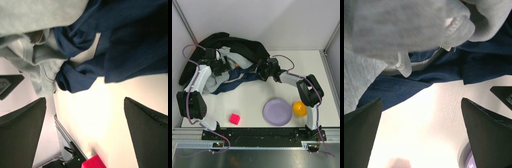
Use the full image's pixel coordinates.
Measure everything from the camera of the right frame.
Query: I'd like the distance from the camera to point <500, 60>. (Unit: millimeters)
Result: 324 mm
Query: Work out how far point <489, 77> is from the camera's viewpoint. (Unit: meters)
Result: 0.316 m
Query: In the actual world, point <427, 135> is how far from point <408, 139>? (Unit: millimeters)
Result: 52 mm
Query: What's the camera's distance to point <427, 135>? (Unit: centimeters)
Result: 36.3 cm
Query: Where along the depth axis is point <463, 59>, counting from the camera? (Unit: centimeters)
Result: 31.5 cm
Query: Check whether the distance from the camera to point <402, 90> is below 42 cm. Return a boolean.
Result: true
